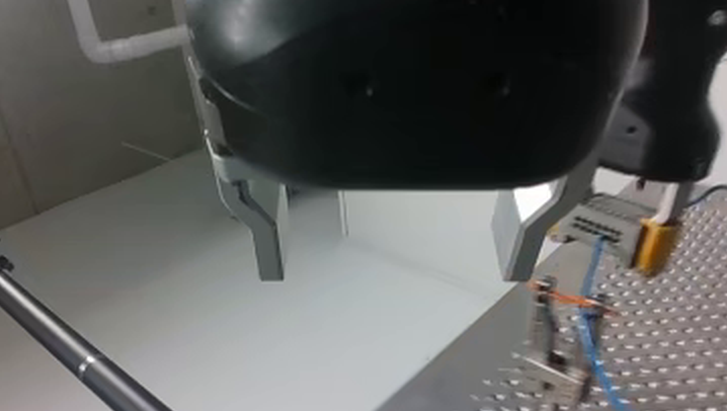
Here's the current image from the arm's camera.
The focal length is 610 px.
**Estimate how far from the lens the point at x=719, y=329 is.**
20.3 inches

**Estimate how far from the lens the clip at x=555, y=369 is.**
12.0 inches

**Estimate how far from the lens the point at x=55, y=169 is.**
97.1 inches

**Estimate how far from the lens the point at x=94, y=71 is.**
98.3 inches

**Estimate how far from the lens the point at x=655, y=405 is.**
17.4 inches

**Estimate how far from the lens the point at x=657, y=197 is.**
28.5 inches

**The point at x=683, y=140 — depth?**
12.6 inches

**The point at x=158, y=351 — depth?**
62.1 inches

